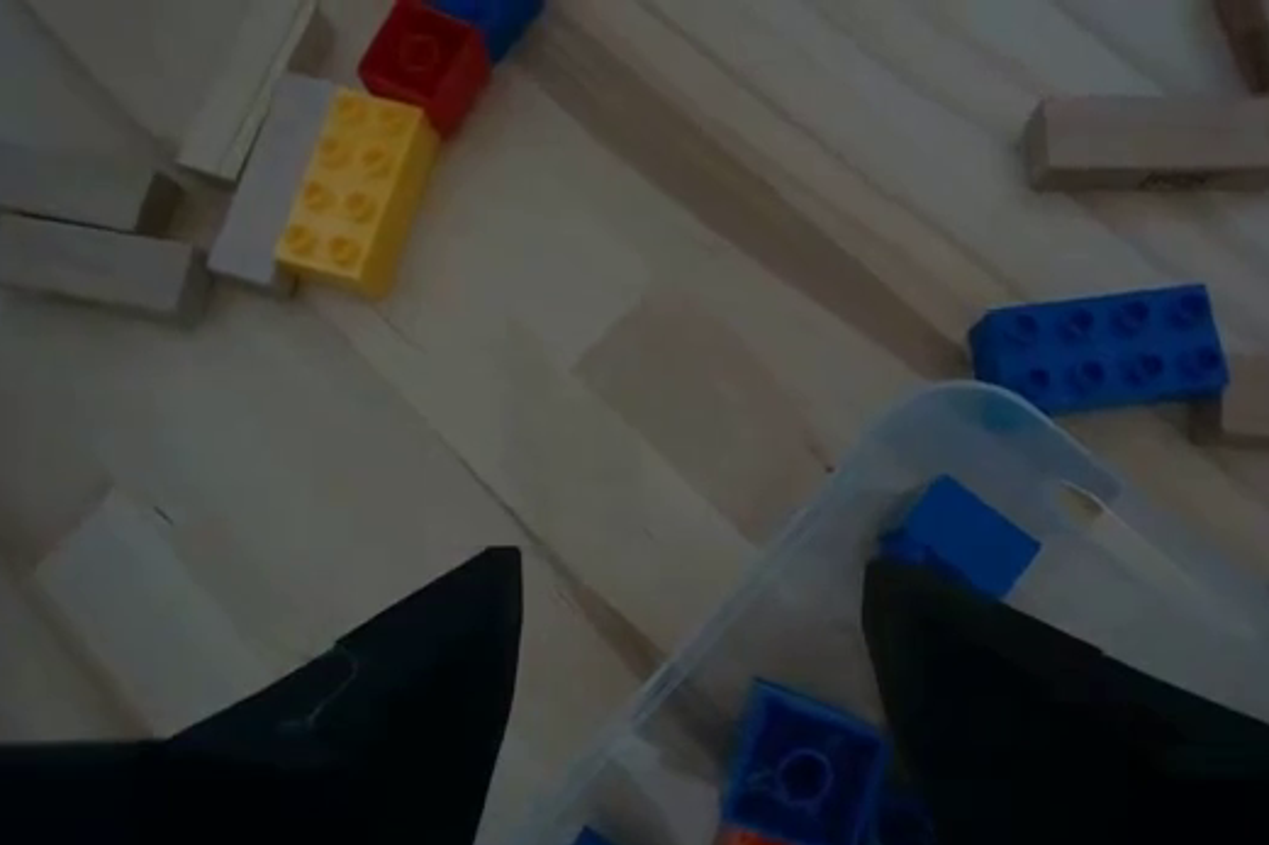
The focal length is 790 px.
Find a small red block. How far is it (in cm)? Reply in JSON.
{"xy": [422, 69], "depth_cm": 26.3}
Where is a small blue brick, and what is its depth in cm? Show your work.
Location: (1104, 351)
Opposite edges: (1092, 299), (1105, 408)
Size in pixels = sqrt((1105 - 1092)^2 + (408 - 299)^2) = 110 px
Physical size: about 3.3 cm
Distance from the camera = focal length * physical size / size in pixels = 790 * 3.3 / 110 = 23.7 cm
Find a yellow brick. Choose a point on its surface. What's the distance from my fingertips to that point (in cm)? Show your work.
Where the fingertips would meet: at (703, 577), depth: about 10.9 cm
Yellow brick: at (373, 154), depth: about 26.1 cm
Ahead = object depth - fingertip depth = 26.1 - 10.9 = 15.2 cm
Right of the fingertips: about -9.5 cm
Down from the fingertips: about -11.4 cm
Total distance = sqrt(ahead^2 + right^2 + down^2) = sqrt(15.2^2 + (-9.5)^2 + (-11.4)^2) = 21.2 cm
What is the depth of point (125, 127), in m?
0.295
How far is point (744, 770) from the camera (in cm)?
19.4
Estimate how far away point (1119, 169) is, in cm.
24.8
